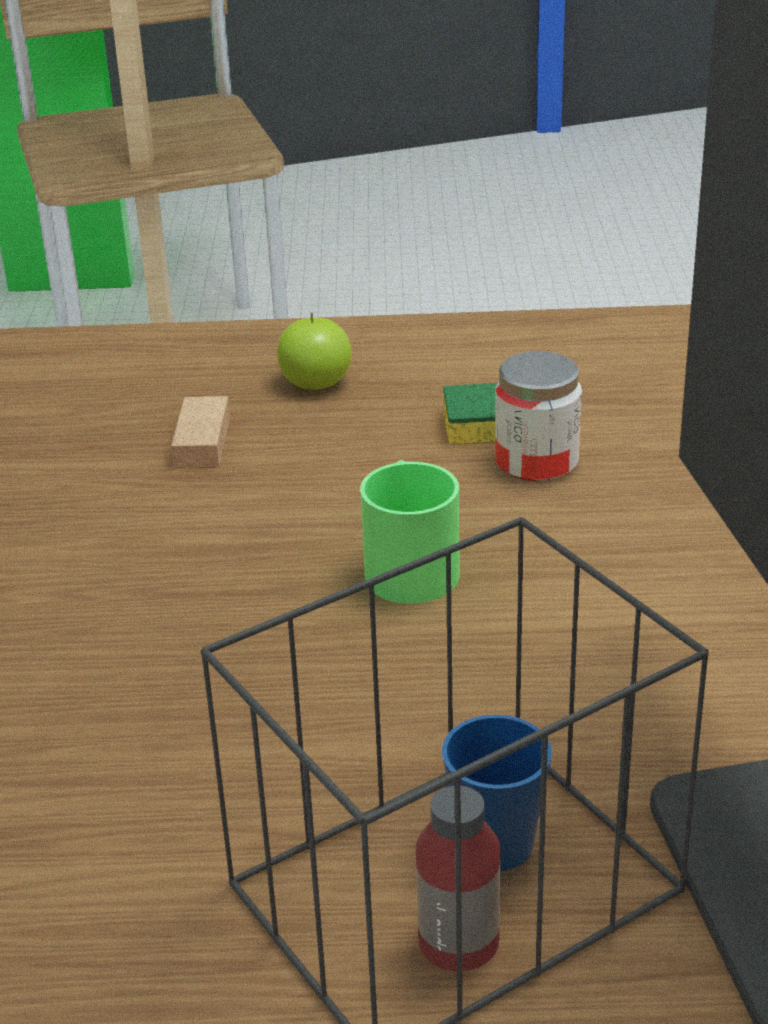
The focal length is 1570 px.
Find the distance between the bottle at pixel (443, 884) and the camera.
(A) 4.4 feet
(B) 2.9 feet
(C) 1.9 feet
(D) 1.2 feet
B
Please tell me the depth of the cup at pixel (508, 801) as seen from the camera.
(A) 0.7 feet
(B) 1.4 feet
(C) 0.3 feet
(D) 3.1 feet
D
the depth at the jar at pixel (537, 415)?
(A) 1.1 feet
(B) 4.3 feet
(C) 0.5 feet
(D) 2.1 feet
B
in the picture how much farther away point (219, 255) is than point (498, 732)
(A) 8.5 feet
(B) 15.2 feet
A
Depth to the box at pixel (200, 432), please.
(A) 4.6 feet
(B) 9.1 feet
A
